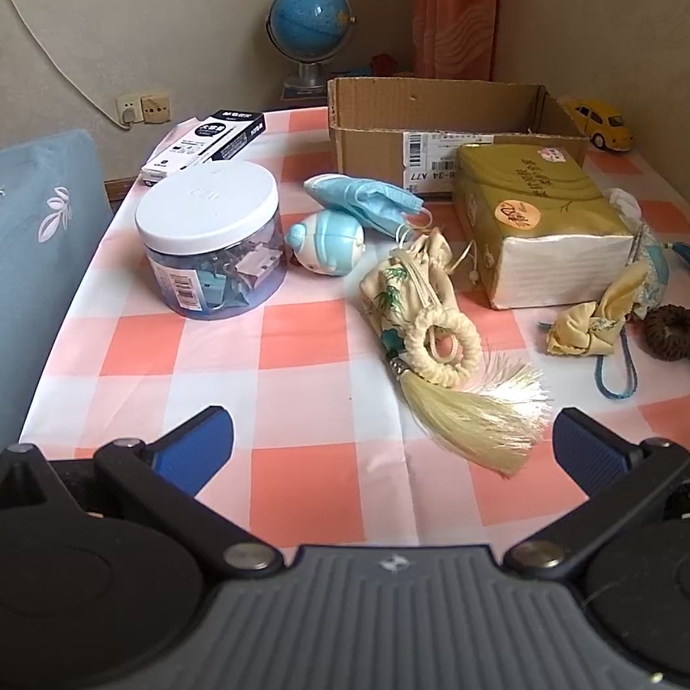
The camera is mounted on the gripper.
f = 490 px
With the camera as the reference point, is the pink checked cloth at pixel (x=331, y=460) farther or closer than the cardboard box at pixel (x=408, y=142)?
closer
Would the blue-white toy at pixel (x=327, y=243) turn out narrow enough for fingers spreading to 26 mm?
No
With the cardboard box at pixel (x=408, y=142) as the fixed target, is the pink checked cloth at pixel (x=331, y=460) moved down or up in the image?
up
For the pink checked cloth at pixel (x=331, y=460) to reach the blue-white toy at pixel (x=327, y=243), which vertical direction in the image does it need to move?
up
